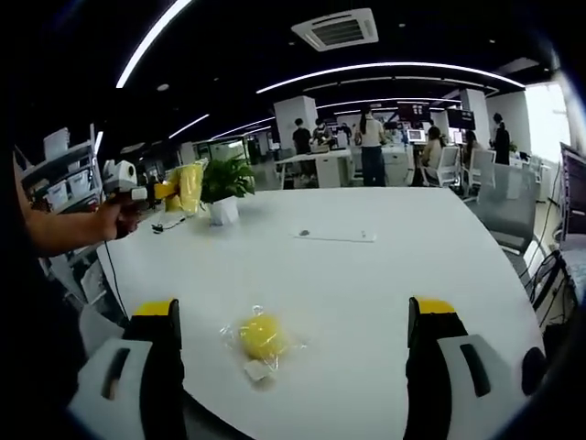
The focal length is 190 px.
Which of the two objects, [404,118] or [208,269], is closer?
[208,269]

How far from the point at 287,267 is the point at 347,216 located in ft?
1.258

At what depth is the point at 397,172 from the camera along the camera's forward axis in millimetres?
2724

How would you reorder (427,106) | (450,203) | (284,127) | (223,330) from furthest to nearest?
(284,127), (427,106), (450,203), (223,330)

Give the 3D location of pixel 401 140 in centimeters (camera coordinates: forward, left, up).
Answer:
(493.5, -327.4, 233.4)

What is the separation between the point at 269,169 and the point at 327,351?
6.407 metres

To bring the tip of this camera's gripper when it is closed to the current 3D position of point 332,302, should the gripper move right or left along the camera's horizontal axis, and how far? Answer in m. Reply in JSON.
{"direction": "right", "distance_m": 0.070}

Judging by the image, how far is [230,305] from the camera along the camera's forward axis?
407mm

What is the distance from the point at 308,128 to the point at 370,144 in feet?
10.875

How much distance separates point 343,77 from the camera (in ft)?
13.121

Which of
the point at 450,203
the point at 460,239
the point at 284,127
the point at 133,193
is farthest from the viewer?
the point at 284,127

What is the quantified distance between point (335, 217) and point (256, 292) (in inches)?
19.09

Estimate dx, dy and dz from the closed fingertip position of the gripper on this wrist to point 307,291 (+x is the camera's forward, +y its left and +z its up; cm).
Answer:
(30.0, -1.8, -11.7)

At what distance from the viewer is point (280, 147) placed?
19.283ft

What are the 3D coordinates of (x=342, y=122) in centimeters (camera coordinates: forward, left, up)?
(577.3, -161.7, 315.9)

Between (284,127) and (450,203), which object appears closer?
(450,203)

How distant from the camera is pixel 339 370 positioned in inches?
8.88

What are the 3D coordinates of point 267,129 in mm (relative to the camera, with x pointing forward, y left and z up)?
(5888, 878, 2880)

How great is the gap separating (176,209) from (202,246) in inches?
19.27

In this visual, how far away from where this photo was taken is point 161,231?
1.037 metres

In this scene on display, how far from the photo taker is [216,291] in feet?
1.509

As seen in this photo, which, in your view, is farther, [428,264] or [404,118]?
[404,118]

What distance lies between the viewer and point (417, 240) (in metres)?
0.523

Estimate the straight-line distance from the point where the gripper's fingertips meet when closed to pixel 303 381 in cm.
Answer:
21.7

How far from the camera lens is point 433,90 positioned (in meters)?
3.551

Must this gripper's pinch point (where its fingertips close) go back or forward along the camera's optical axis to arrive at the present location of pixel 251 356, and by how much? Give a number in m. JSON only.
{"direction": "forward", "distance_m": 0.143}

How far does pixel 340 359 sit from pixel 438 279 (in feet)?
0.981
